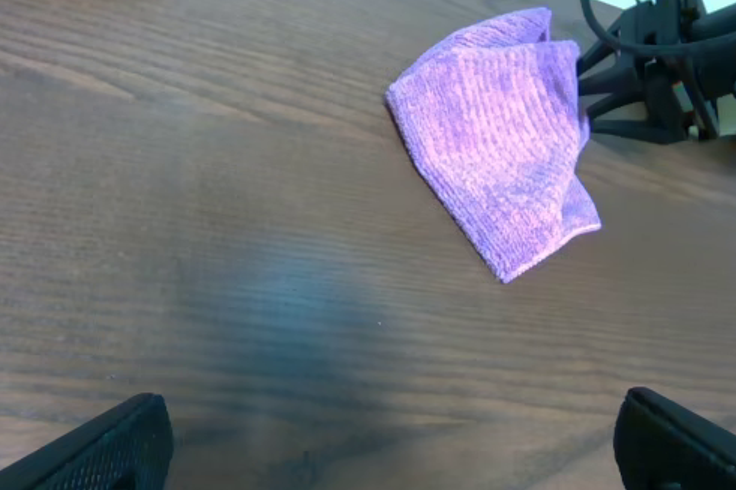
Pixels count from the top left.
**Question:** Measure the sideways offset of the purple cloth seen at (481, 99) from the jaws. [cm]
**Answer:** right 6.7 cm

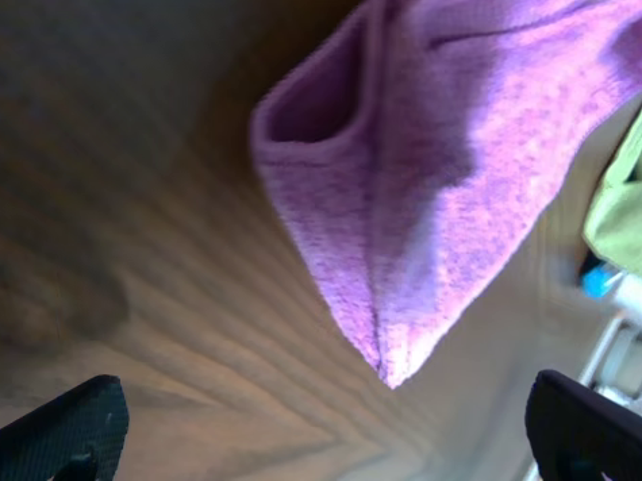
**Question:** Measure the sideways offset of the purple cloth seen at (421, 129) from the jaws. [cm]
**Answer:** right 2.3 cm

